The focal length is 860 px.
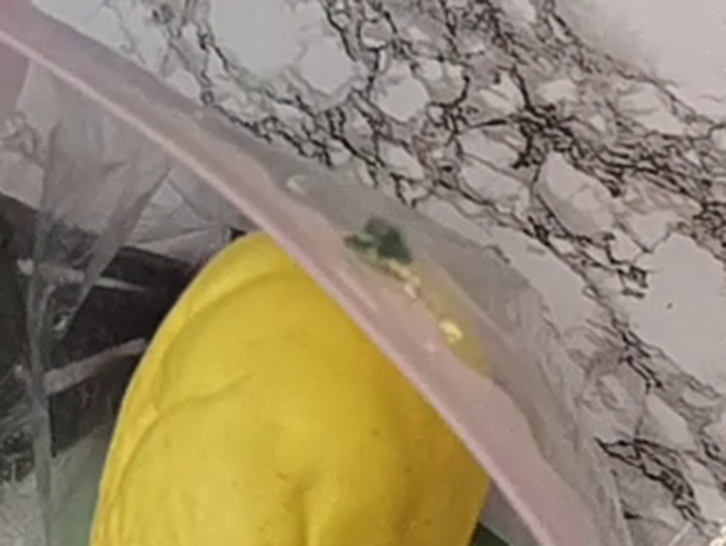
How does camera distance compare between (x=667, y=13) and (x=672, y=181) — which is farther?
(x=667, y=13)

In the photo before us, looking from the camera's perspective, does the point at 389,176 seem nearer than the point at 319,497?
No

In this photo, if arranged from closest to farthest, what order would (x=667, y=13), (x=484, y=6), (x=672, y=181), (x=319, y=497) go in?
(x=319, y=497) < (x=672, y=181) < (x=667, y=13) < (x=484, y=6)

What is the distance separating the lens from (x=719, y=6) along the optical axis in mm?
335

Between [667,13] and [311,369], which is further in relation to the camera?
[667,13]

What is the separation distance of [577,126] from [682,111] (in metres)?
0.04

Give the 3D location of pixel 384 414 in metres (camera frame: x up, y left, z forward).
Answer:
(-0.014, -0.002, 0.083)

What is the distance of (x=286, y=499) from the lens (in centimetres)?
8.0

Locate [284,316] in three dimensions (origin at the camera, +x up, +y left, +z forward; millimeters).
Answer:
(-4, 8, 88)

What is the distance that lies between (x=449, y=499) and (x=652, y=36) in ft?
1.00

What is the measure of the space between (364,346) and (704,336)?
9.60 inches

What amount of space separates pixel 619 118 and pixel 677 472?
14.0cm

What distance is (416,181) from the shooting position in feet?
1.17

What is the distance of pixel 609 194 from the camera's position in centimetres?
32.6

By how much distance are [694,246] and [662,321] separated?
31 millimetres

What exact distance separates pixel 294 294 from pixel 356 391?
0.01 metres

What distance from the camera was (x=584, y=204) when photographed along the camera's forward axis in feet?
1.08

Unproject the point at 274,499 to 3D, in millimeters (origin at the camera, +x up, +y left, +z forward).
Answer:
(-22, 8, 80)

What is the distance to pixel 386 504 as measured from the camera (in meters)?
0.08

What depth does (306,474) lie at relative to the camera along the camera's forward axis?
0.08m

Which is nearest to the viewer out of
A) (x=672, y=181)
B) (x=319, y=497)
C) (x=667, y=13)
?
(x=319, y=497)

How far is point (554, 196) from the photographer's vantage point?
1.094ft

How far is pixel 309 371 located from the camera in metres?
0.09
